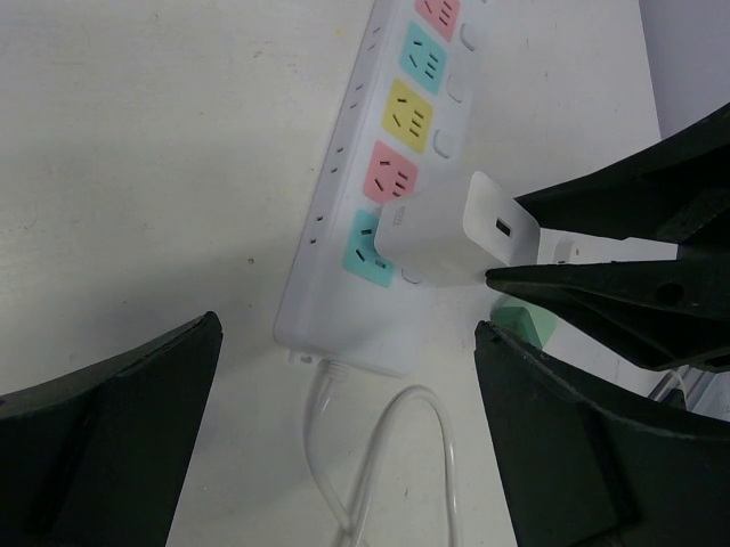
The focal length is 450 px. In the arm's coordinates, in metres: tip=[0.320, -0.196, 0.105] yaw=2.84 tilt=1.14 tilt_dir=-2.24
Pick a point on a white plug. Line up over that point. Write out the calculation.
White plug: at (449, 233)
Going straight down, the gripper lands at: (238, 329)
Error right in the picture: about 0.050 m
Error up in the picture: about 0.040 m
Picture right, in the arm's axes = (cos(yaw), sin(yaw)) = (cos(2.84), sin(2.84)) = (-0.955, 0.297)
Picture up, in the arm's axes = (-sin(yaw), cos(yaw)) = (-0.297, -0.955)
Move = error right * picture right + error up * picture up = 0.050 * (-0.955, 0.297) + 0.040 * (-0.297, -0.955) = (-0.060, -0.023) m
New position = tip + move = (0.320, -0.196) + (-0.060, -0.023) = (0.260, -0.219) m
Length of the move = sqrt((-0.060)^2 + (-0.023)^2) = 0.064 m
Lined up before moving (within 0.02 m)? 0.064 >= 0.02, so no
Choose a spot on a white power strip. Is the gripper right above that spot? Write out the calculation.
White power strip: at (354, 310)
Going straight down, the gripper lands at: (238, 329)
Error right in the picture: about 0.050 m
Error up in the picture: about 0.010 m
Picture right, in the arm's axes = (cos(yaw), sin(yaw)) = (cos(2.84), sin(2.84)) = (-0.955, 0.297)
Picture up, in the arm's axes = (-sin(yaw), cos(yaw)) = (-0.297, -0.955)
Move = error right * picture right + error up * picture up = 0.050 * (-0.955, 0.297) + 0.010 * (-0.297, -0.955) = (-0.051, 0.005) m
New position = tip + move = (0.320, -0.196) + (-0.051, 0.005) = (0.269, -0.191) m
Length of the move = sqrt((-0.051)^2 + 0.005^2) = 0.051 m
Lined up (within 0.02 m)? 0.051 >= 0.02, so no
